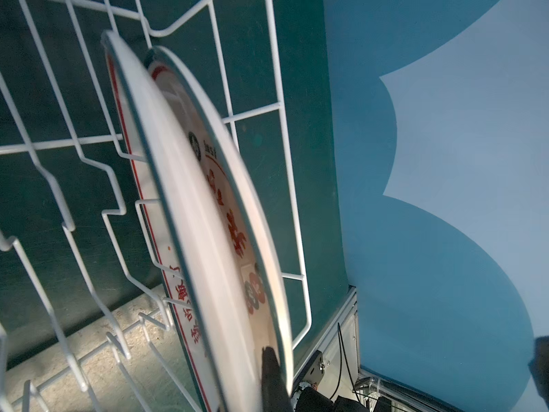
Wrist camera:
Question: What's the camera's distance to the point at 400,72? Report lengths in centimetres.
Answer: The point at 400,72 sits about 41.9 centimetres away.

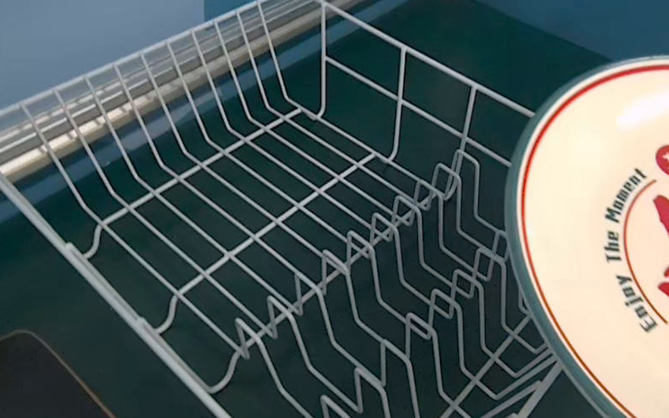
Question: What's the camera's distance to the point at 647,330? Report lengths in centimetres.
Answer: The point at 647,330 sits about 19.0 centimetres away.

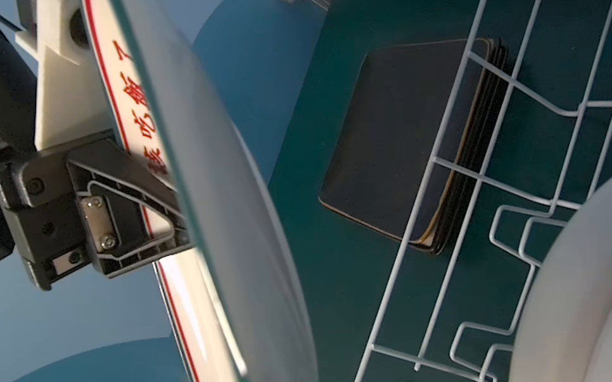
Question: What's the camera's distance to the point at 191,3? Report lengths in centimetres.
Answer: The point at 191,3 sits about 72.4 centimetres away.

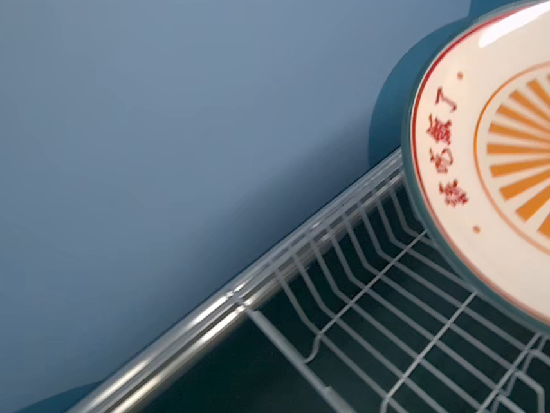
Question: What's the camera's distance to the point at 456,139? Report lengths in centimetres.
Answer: The point at 456,139 sits about 21.2 centimetres away.

